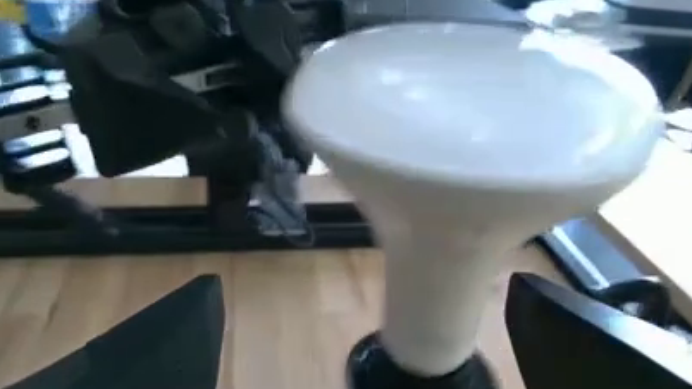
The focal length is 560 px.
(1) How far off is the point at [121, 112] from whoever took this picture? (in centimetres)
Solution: Approx. 22.2 cm
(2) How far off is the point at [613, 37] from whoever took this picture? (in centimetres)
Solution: Approx. 191.2 cm
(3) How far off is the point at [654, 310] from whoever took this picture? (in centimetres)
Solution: Approx. 55.4 cm
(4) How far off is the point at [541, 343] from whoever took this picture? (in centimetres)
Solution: Approx. 9.4 cm
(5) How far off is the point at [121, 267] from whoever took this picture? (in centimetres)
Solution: Approx. 56.9 cm
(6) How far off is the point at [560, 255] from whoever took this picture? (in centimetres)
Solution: Approx. 64.0 cm
